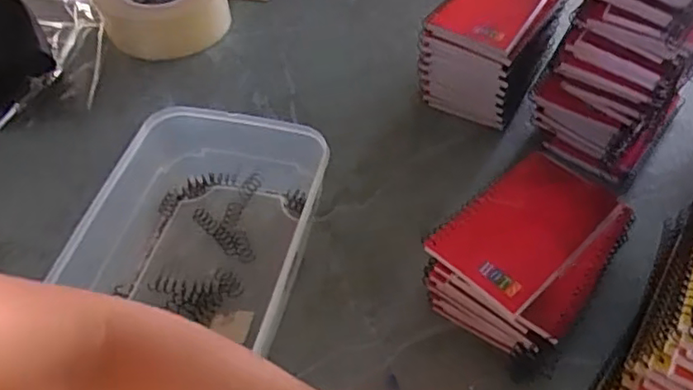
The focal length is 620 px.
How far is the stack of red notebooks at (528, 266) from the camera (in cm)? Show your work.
Opposite edges: (569, 169), (472, 334)
True size: about 14.9 cm
Apparent size = sqrt((569 - 472)^2 + (334 - 169)^2) = 191 px
Distance from the camera = focal length * true size / apparent size = 620 * 14.9 / 191 = 48.4 cm
